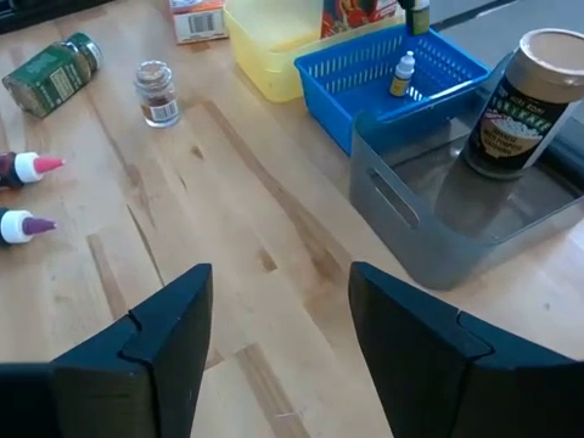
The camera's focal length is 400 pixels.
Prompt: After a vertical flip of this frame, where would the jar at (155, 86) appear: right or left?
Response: left

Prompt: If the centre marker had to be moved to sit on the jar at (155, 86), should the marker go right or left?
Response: left

